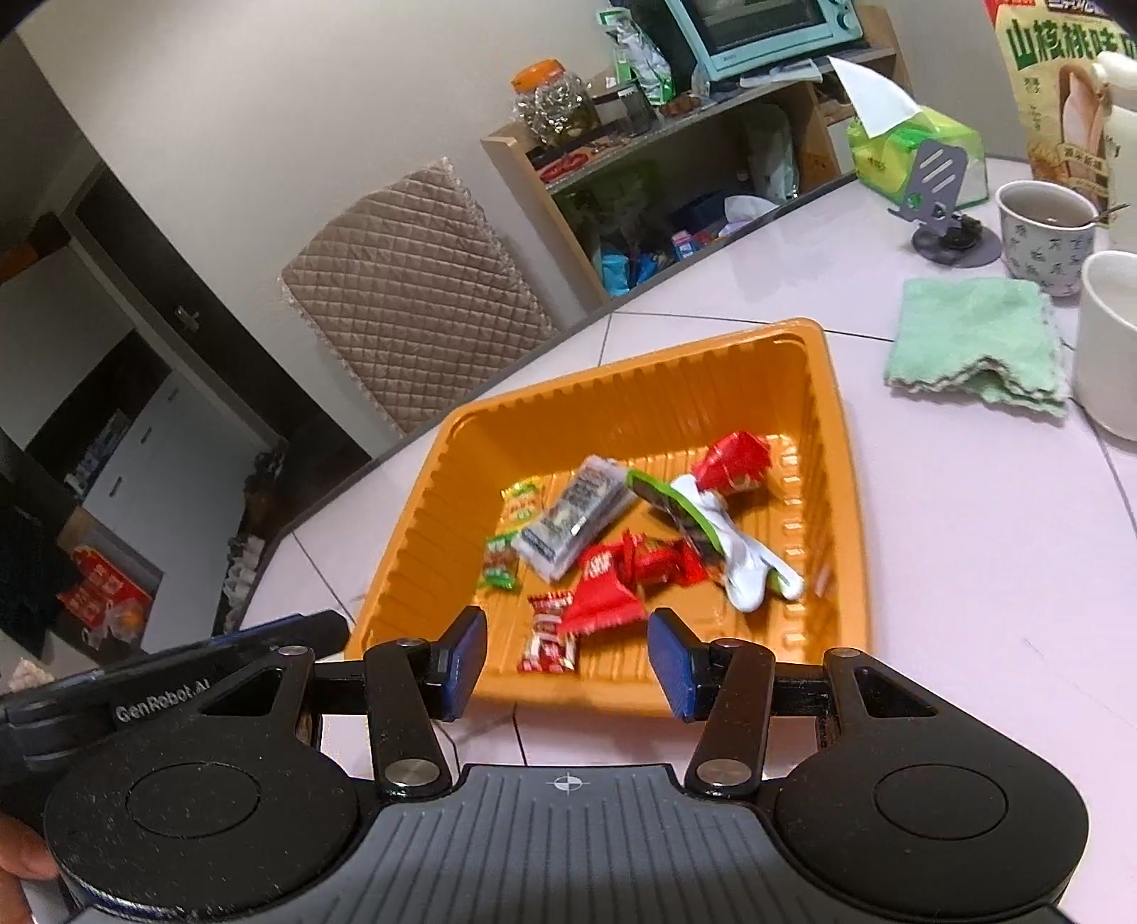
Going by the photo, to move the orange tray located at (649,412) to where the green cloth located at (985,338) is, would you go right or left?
right
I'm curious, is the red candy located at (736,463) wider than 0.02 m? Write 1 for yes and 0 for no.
1
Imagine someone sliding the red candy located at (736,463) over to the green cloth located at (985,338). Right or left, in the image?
right
